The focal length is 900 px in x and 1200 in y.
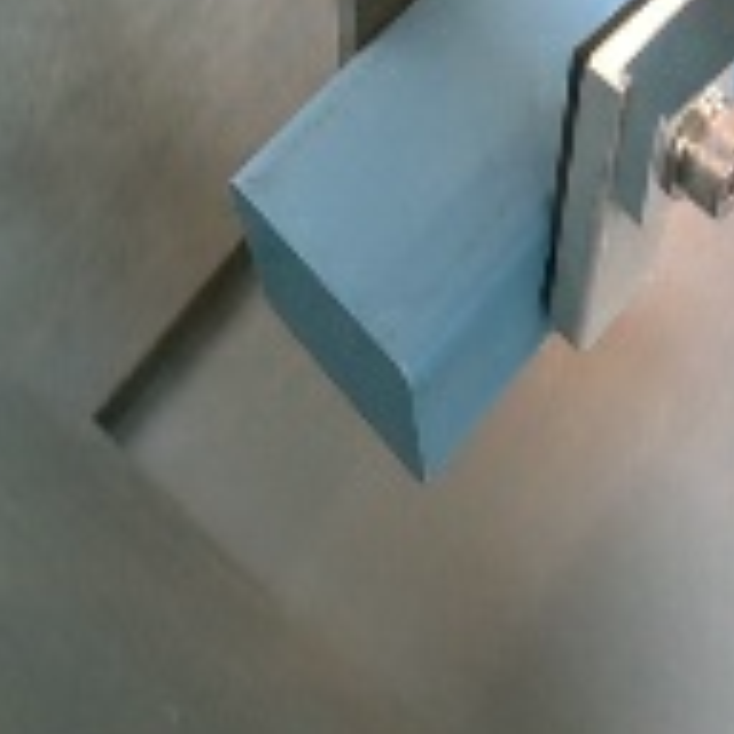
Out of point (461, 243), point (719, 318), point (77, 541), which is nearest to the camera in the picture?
point (461, 243)

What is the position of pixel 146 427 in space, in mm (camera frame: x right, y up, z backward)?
(-54, -11, -227)

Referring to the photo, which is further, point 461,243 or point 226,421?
point 226,421

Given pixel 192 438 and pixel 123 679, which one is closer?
pixel 123 679

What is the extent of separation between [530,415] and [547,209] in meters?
0.085

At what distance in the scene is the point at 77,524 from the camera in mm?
179

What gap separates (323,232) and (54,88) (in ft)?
0.373

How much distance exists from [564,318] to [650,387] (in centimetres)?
8.4

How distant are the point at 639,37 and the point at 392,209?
43mm

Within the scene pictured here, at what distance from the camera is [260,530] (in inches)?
8.27

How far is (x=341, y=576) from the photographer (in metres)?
0.202

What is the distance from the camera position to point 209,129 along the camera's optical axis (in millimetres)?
237

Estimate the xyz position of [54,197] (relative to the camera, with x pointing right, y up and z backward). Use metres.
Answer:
(-0.074, 0.030, -0.219)

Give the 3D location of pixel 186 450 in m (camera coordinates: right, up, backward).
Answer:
(-0.044, -0.015, -0.222)

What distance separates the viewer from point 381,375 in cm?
13.5

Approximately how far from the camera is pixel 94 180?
0.223m

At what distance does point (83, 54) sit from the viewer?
0.733 ft

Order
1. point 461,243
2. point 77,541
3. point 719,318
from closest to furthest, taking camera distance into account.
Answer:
point 461,243 < point 77,541 < point 719,318

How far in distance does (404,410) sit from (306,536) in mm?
79

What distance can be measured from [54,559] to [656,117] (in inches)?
4.69

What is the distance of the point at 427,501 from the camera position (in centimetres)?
20.8

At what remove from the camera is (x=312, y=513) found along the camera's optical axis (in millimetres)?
210

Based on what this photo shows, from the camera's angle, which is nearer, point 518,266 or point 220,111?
point 518,266
